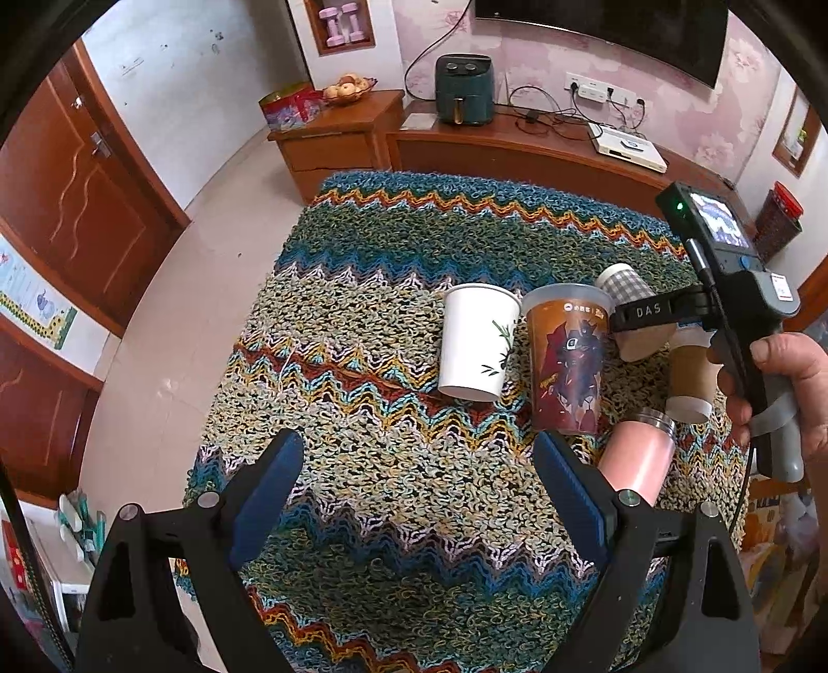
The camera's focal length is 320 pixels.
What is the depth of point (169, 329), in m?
1.24
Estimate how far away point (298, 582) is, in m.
0.22
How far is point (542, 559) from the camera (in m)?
0.21
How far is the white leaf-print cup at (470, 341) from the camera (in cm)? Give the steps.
Actual span ~ 5.8 cm
Edges: (441, 339), (512, 345)
Span in pixels = sqrt((512 - 441)**2 + (345 - 339)**2) = 71 px
Depth = focal length * actual span / span in pixels = 320 * 5.8 / 71 = 26.1 cm
